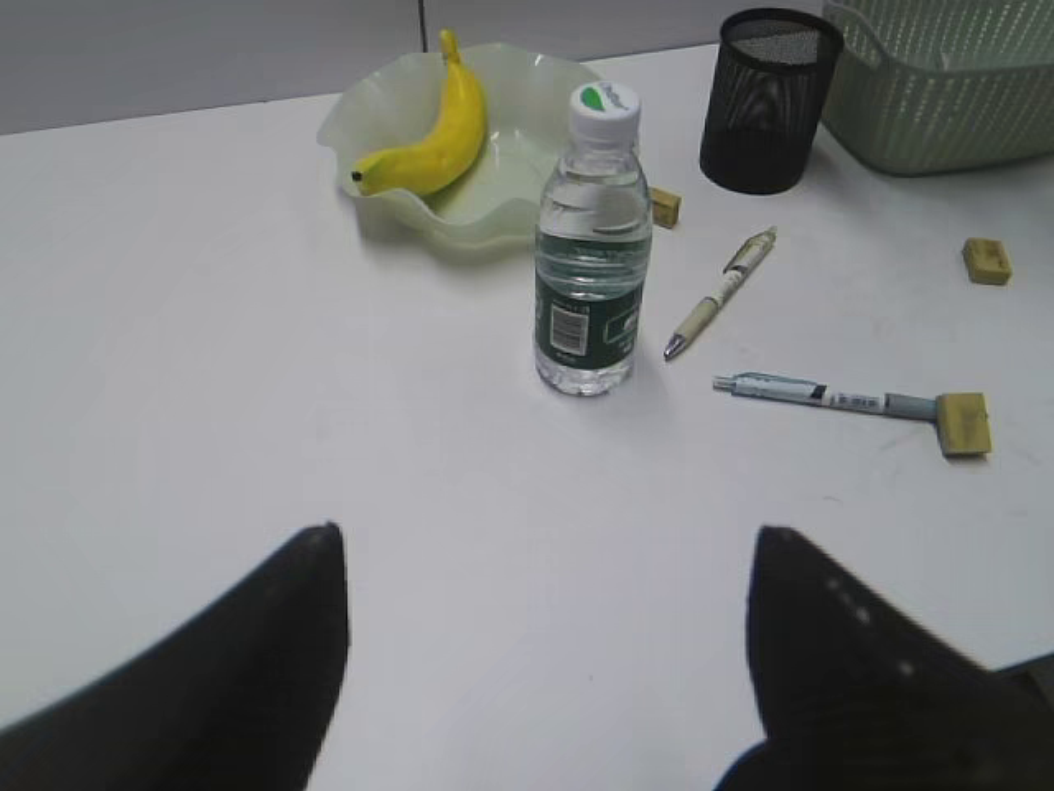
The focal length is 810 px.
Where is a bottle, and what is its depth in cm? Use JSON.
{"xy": [595, 223], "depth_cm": 37.7}
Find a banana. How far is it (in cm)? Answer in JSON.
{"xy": [425, 165], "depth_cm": 54.5}
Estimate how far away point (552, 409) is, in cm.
45.6
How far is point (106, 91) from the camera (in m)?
0.639
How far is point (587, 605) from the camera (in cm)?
37.7
